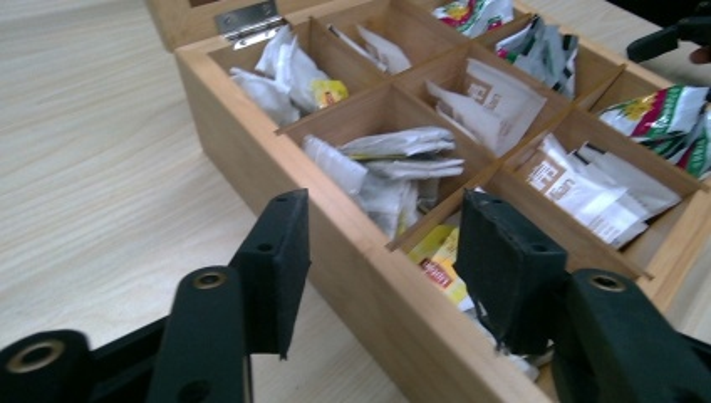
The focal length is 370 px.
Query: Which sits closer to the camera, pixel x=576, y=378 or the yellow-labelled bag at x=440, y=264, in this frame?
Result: pixel x=576, y=378
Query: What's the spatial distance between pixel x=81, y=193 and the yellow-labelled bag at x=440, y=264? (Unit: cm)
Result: 21.1 cm
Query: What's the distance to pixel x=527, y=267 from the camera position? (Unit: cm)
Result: 7.3 cm
